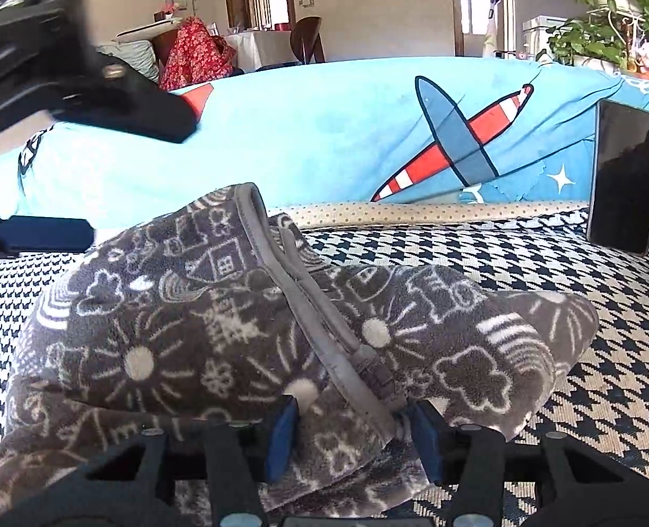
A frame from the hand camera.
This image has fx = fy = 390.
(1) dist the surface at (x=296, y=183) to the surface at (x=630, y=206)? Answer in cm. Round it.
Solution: approx. 36 cm
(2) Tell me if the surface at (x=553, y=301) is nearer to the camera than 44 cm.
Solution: yes
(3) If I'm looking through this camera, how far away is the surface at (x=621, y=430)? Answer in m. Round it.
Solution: approx. 0.15 m
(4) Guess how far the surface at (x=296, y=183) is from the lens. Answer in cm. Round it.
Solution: approx. 43 cm
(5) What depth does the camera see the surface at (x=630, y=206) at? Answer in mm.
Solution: approx. 319 mm
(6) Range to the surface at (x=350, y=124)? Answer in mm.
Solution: approx. 401 mm
